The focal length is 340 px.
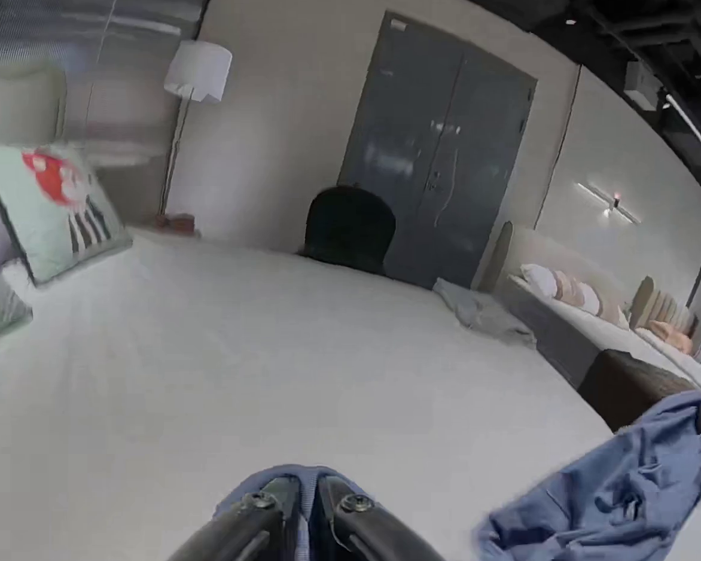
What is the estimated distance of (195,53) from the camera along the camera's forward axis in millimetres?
1529

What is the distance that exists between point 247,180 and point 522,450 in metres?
2.520

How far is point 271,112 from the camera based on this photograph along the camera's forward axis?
2386mm

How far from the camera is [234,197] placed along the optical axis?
252.4cm

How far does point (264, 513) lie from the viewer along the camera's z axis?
0.072 metres

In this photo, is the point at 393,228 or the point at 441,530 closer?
the point at 441,530

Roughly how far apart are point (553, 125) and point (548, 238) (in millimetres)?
1079

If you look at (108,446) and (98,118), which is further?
(98,118)

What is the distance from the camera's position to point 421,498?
0.369 m

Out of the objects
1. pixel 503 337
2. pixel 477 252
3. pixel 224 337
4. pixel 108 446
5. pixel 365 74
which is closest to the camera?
pixel 108 446

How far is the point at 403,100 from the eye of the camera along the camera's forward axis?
2.510 m

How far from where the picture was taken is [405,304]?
1.091 meters

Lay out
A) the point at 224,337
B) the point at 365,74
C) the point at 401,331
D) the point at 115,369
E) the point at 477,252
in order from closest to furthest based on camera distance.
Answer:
the point at 115,369
the point at 224,337
the point at 401,331
the point at 365,74
the point at 477,252

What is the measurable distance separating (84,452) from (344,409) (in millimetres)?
378

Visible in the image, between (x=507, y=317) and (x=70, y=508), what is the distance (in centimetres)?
130.8

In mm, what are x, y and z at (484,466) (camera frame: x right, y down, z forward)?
(220, 283, 456)

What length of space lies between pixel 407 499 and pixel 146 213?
241.7cm

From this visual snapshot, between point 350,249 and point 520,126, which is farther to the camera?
point 520,126

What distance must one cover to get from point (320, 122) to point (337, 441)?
251.6cm

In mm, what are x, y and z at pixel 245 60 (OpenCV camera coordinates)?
(-744, -1736, 2223)

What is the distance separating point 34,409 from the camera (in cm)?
28.8

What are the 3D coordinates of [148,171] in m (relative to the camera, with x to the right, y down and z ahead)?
(-1.347, -0.800, 2.008)

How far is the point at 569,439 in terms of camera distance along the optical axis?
594 millimetres
